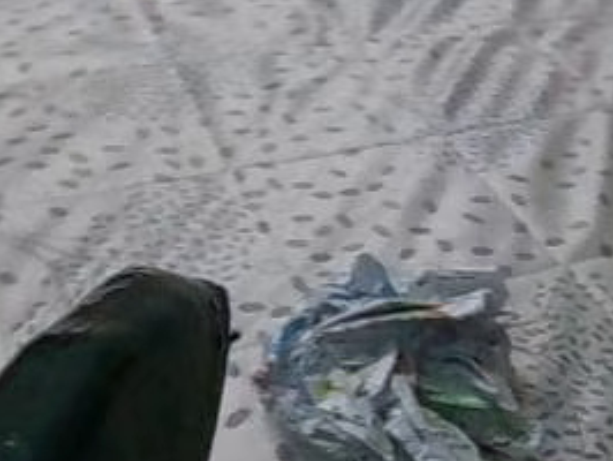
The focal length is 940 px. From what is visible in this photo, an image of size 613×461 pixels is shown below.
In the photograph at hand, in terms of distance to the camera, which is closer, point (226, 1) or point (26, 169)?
point (26, 169)

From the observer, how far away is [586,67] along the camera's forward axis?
18.62 inches

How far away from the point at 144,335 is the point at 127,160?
0.320 m

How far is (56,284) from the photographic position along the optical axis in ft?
1.097

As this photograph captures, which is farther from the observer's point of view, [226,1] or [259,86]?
[226,1]

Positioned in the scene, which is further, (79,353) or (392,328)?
(392,328)

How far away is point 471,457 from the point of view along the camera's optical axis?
0.839 feet

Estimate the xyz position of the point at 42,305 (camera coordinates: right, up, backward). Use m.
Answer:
(-0.084, -0.025, -0.326)

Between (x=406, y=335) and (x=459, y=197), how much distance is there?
4.93 inches

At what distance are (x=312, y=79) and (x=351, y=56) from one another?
31mm

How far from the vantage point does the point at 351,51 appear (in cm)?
47.9

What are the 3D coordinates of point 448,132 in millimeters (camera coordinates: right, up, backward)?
(63, 43, -417)

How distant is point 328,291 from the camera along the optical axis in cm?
33.0

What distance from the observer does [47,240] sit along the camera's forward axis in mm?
353

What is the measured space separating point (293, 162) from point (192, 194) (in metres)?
0.045

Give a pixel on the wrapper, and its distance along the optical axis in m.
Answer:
(395, 379), 0.259 m

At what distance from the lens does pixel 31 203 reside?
0.371m

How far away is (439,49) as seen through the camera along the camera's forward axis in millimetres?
484
